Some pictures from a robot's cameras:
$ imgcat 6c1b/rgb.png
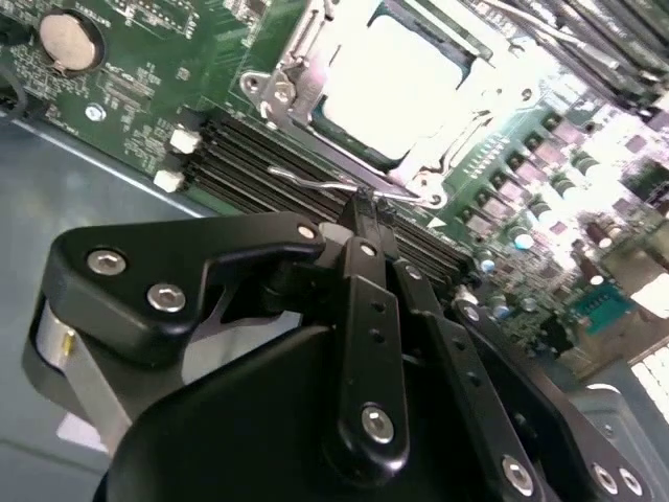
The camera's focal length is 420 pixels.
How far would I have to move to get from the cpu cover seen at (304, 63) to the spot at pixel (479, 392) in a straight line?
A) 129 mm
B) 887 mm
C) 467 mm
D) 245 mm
A

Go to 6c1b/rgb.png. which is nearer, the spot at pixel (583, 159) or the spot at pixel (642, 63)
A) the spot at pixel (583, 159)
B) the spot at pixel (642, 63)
B

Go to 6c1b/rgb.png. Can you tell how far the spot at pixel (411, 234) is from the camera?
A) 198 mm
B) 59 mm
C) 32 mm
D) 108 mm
A

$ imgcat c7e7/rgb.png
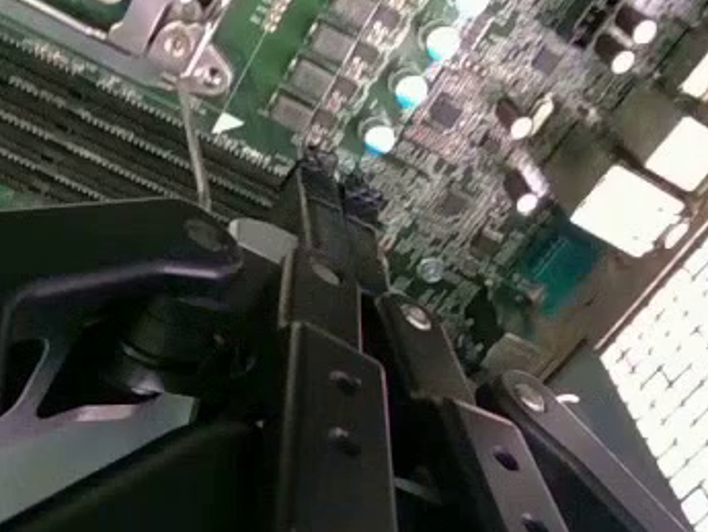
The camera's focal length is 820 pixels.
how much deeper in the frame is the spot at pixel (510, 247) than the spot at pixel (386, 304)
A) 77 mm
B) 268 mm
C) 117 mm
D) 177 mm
C

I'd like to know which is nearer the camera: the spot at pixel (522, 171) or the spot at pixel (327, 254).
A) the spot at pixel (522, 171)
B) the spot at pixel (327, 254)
B

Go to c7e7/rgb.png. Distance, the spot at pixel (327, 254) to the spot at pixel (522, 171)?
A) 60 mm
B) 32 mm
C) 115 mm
C

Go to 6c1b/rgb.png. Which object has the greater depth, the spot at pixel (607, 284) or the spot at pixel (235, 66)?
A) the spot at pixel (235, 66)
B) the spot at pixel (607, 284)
B

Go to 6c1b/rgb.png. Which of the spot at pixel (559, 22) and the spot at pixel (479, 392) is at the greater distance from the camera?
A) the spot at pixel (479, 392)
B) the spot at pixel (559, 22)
B

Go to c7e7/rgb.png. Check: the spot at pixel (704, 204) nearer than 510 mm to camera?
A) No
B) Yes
B

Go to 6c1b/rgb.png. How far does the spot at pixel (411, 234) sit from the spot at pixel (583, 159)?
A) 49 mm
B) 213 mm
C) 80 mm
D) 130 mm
C

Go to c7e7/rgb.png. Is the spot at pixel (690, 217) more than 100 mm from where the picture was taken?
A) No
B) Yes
B

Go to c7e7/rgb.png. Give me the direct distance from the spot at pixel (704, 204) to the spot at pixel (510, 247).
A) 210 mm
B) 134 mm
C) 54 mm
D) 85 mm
C

